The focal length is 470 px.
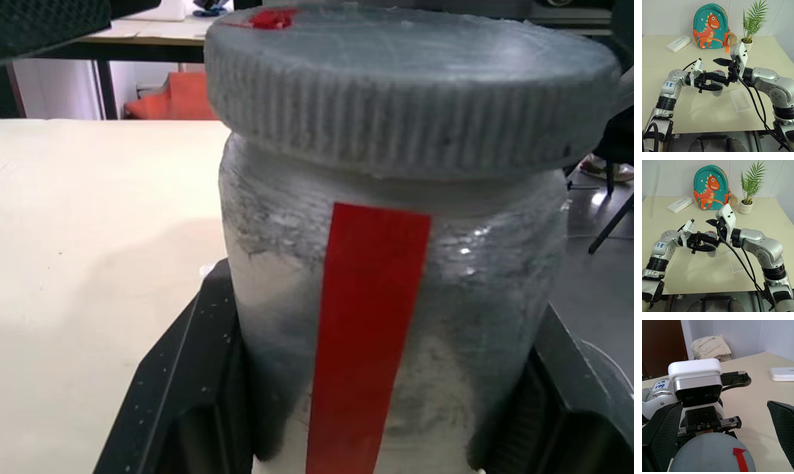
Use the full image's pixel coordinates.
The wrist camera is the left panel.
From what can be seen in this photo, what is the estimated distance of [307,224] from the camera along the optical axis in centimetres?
5.5

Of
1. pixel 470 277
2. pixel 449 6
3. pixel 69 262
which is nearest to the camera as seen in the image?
pixel 470 277

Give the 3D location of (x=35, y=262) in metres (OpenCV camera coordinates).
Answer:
(-0.193, 0.018, 0.323)

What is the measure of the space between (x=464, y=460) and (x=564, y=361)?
21 millimetres

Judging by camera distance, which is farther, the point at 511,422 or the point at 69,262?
the point at 69,262

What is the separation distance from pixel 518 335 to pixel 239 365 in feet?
0.122

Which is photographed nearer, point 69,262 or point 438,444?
point 438,444

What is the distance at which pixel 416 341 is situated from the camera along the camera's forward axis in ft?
0.184

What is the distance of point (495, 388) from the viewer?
0.062m

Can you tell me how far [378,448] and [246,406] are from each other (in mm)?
20

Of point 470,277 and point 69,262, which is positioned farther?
point 69,262

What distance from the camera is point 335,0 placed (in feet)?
0.260

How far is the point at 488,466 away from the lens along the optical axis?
73 mm

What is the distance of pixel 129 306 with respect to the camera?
0.939 feet

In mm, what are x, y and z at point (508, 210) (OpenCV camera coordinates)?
(22, -3, 55)

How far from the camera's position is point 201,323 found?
0.220 ft

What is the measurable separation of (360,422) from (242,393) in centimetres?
1.7

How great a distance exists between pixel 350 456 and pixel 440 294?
27 millimetres

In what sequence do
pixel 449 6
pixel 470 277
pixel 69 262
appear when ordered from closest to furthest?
pixel 470 277, pixel 449 6, pixel 69 262

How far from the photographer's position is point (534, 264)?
57 millimetres

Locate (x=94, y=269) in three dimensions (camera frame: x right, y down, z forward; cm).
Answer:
(-14.9, 2.1, 31.8)

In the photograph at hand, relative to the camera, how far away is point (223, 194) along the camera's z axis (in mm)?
63
